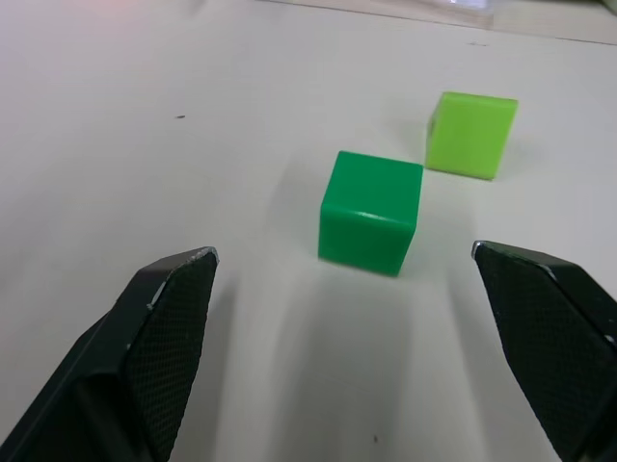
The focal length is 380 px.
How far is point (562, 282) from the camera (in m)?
0.070
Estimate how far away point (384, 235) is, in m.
0.114
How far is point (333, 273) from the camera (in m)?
0.133
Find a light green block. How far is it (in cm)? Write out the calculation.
Position in the image: (471, 133)
Opposite edges: (461, 176), (477, 95)
Size in pixels = √((477 - 461)² + (176 - 95)²) = 83 px
Physical size ≈ 3.5 cm
Depth = focal length · physical size / size in pixels = 380 · 3.5 / 83 = 16.0 cm
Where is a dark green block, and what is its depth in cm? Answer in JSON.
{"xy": [371, 213], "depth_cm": 11.3}
